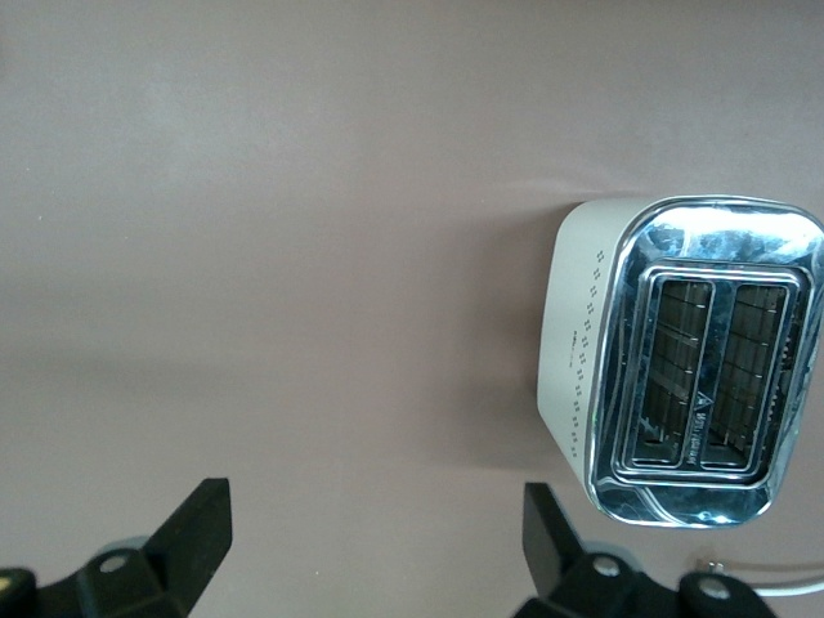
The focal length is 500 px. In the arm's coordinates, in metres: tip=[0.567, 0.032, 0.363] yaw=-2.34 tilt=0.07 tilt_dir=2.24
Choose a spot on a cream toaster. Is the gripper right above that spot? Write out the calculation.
Cream toaster: at (695, 359)
Spot straight below the gripper: (404, 304)
Gap right in the image ≈ 0.209 m
Gap up in the image ≈ -0.013 m
Image right, in the arm's axes = (cos(yaw), sin(yaw)) = (cos(-2.34), sin(-2.34)) = (-0.696, -0.718)
Image up, in the arm's axes = (-sin(yaw), cos(yaw)) = (0.718, -0.696)
Move = gap right × image right + gap up × image up = 0.209 × (-0.696, -0.718) + (-0.013) × (0.718, -0.696) = (-0.155, -0.141) m
Target = tip + move = (0.567, 0.032) + (-0.155, -0.141) = (0.412, -0.109) m
Length of the move = √((-0.155)² + (-0.141)²) = 0.210 m
Lined up (within 0.02 m)? 0.210 ≥ 0.02, so no
